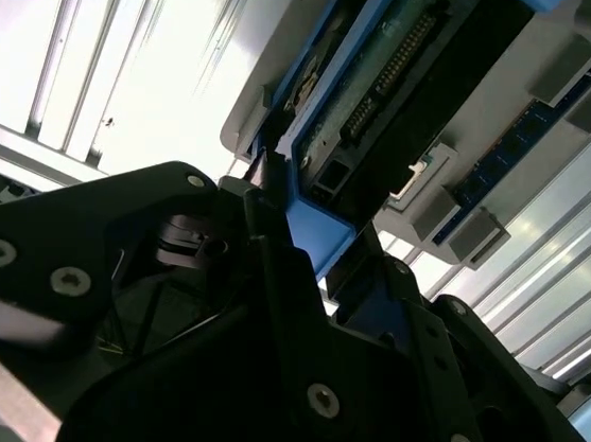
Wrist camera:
**Need depth of point <471, 387> from the camera.**
4.1 inches.

**Compute the depth of point <411, 352> in camera coordinates.**
3.5 inches.

**Point <328, 29> is how far from the camera?**
7.8 inches.

